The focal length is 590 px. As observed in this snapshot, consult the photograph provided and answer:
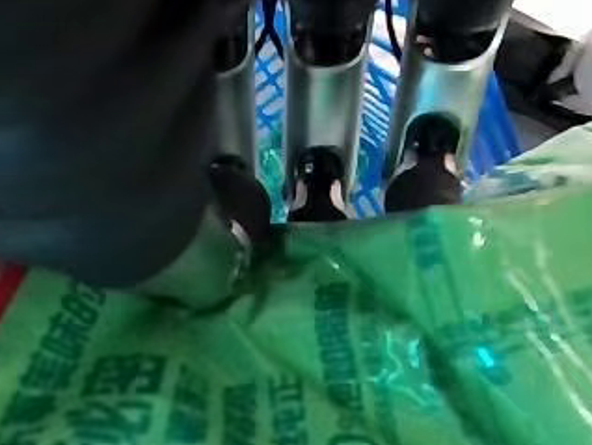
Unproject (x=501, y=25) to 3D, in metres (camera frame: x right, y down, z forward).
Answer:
(0.034, -0.032, 0.111)

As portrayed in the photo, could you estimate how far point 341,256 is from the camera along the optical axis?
9.8 cm

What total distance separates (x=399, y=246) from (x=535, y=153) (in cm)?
5.4

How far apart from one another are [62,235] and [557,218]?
0.068 meters

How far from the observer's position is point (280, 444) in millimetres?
76

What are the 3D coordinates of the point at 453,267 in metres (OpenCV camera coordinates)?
(0.023, 0.007, 0.089)

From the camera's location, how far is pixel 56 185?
6.0cm

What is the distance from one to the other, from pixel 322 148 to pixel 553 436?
82 millimetres

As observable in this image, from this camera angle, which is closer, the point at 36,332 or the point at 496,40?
the point at 36,332

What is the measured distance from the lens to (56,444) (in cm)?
6.9

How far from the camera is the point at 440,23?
10.2 centimetres

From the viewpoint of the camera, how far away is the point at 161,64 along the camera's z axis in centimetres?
6.1

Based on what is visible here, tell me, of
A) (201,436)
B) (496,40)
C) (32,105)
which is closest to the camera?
(32,105)

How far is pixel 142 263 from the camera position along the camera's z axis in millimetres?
76

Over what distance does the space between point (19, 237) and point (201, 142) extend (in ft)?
0.081

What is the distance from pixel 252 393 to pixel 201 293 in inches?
0.69

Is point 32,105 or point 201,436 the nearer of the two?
point 32,105

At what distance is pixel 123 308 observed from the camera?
0.085m

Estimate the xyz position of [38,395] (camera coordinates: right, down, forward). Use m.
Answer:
(-0.035, 0.023, 0.074)

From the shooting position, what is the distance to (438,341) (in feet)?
0.281

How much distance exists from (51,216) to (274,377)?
3.9 centimetres

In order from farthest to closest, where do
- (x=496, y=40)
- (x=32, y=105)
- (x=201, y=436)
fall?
(x=496, y=40) → (x=201, y=436) → (x=32, y=105)

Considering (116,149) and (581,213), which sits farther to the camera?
(581,213)
